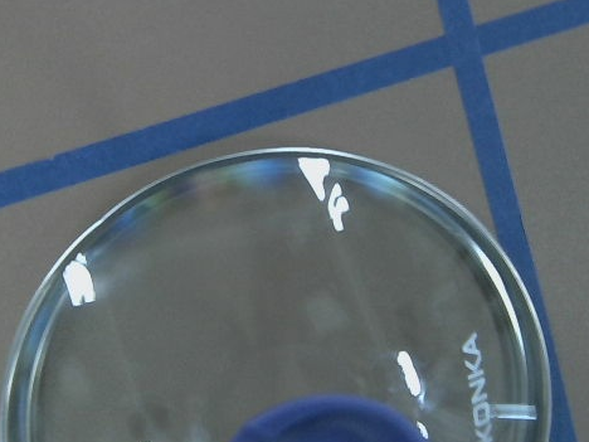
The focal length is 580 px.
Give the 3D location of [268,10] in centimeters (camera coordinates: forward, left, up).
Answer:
(17.7, 0.8, 6.4)

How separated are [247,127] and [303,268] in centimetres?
4.9

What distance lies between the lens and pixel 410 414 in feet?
0.66

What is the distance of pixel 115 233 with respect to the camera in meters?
0.18

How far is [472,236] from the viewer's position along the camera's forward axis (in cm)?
19.7

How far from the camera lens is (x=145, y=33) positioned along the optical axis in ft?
0.56

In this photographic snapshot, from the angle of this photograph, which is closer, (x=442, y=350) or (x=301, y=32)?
(x=301, y=32)

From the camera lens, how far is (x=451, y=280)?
19.7 cm

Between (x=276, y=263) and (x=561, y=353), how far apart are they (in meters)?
0.11

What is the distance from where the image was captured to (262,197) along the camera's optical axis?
7.24 inches

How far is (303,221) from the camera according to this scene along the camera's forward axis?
0.613 feet

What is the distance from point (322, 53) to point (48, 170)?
0.09 metres

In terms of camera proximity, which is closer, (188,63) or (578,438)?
(188,63)

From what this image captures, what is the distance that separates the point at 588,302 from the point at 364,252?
8.6 cm

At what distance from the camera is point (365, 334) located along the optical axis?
0.20 metres

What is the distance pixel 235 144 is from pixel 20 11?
7.3 cm

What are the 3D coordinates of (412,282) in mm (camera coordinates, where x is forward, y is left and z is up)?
(195, -39, -20)

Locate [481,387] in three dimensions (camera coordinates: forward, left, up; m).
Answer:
(0.203, -0.064, -0.056)

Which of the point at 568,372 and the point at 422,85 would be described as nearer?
the point at 422,85

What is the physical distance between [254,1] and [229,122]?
37 mm

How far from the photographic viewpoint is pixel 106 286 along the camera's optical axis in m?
0.18
